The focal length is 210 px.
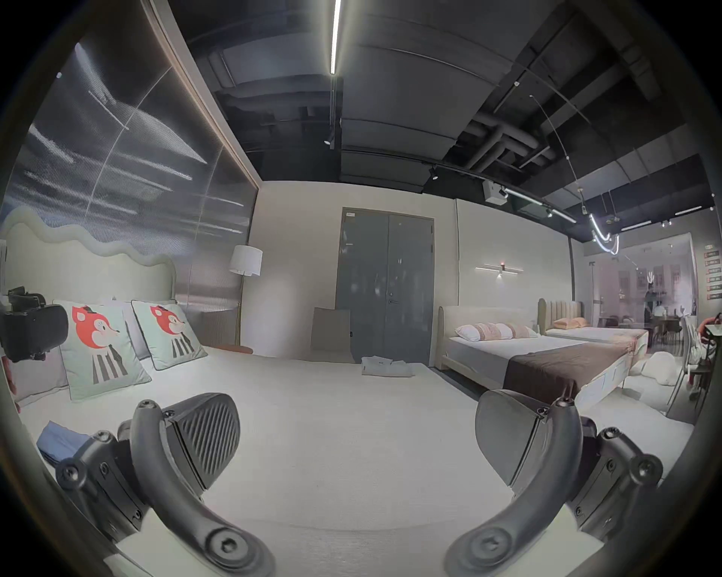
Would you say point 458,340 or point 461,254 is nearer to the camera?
point 458,340

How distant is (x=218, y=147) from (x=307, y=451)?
2.728 meters

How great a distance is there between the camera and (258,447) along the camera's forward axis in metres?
0.423

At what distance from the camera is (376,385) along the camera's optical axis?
3.243ft

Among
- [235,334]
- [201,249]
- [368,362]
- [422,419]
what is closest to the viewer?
[422,419]

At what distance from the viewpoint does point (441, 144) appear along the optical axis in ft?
6.639

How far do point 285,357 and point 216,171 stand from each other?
2.548m

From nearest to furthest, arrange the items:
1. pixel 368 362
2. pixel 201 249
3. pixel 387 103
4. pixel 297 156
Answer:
pixel 368 362
pixel 387 103
pixel 201 249
pixel 297 156

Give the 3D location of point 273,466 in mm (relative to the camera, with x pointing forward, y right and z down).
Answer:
(362, -205, 417)

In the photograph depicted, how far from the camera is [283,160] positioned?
10.051 ft

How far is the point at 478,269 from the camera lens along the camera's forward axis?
3205mm

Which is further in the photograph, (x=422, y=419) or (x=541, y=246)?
(x=541, y=246)

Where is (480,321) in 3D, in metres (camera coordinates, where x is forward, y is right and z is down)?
(2.889, 1.809, 0.478)

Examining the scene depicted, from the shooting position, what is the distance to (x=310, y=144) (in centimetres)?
311.5

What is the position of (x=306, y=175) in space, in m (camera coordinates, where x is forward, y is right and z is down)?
(3.070, -0.877, -1.851)

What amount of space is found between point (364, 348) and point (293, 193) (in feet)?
8.473

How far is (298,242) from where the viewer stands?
2.970 metres

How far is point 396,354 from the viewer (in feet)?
9.927

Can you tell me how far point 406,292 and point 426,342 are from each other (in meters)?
0.821

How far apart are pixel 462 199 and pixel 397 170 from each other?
1404mm

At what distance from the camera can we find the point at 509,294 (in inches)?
127.23

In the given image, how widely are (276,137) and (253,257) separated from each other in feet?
8.440
